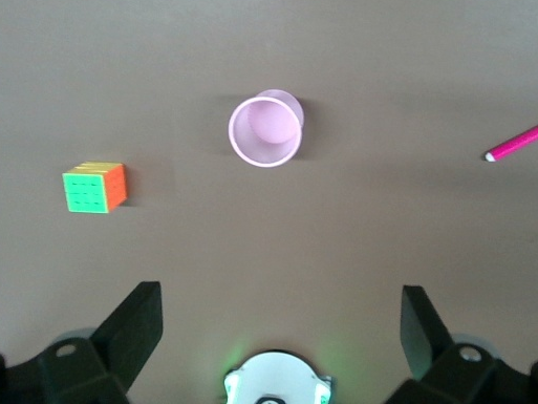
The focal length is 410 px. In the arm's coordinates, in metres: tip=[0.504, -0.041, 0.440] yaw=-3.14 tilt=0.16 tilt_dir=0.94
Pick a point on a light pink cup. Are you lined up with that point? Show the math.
Light pink cup: pixel (265, 125)
Where the gripper would land: (327, 134)
Error right in the picture ≈ -0.089 m
Error up in the picture ≈ 0.015 m
Picture right, in the arm's axes = (cos(yaw), sin(yaw)) = (cos(-3.14), sin(-3.14)) = (-1.000, -0.002)
Picture up, in the arm's axes = (-sin(yaw), cos(yaw)) = (0.002, -1.000)
Move = error right * picture right + error up * picture up = -0.089 * (-1.000, -0.002) + 0.015 * (0.002, -1.000) = (0.089, -0.015) m
Target = tip + move = (0.504, -0.041) + (0.089, -0.015) = (0.593, -0.056) m
Length of the move = sqrt(0.089^2 + (-0.015)^2) = 0.090 m
Lined up (within 0.02 m)? 0.090 >= 0.02, so no
